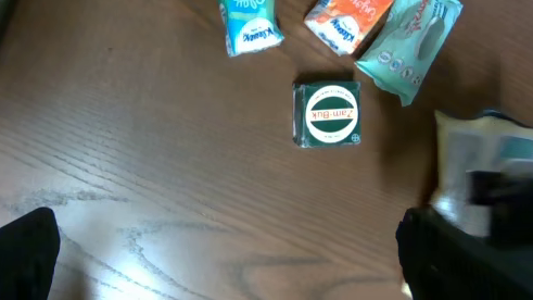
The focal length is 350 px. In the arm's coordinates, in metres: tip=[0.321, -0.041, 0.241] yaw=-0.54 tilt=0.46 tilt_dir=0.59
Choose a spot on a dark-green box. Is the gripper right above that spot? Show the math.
Dark-green box: pixel (327, 99)
Going straight down, the gripper lands at: (170, 128)
Gap right in the image: about 0.148 m
Gap up in the image: about 0.031 m
Image right, in the arm's axes = (cos(yaw), sin(yaw)) = (cos(-0.54), sin(-0.54)) = (0.858, -0.514)
Image up, in the arm's axes = (-sin(yaw), cos(yaw)) = (0.514, 0.858)
Move = gap right * image right + gap up * image up = 0.148 * (0.858, -0.514) + 0.031 * (0.514, 0.858) = (0.143, -0.049) m
Goal = tip + move = (0.321, -0.041) + (0.143, -0.049) = (0.464, -0.090) m
Distance to move = sqrt(0.143^2 + (-0.049)^2) = 0.151 m
Lined up (within 0.02 m)? 0.151 >= 0.02, so no
